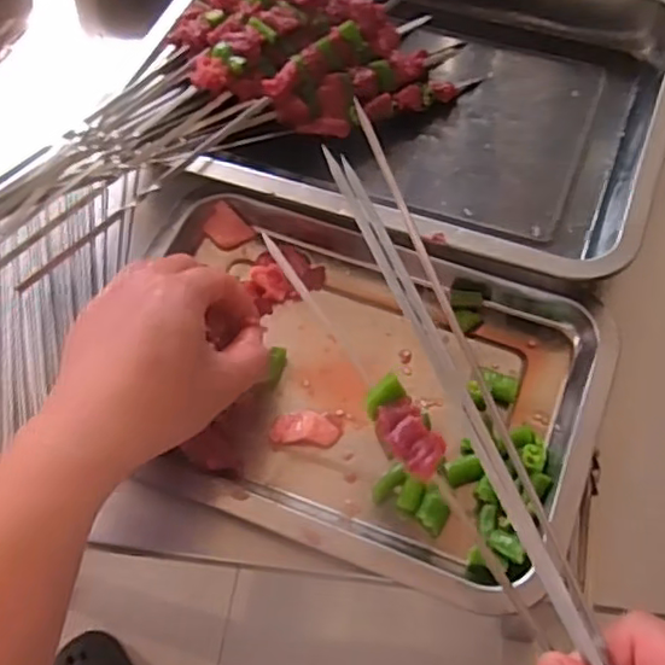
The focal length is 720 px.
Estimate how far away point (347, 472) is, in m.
0.439
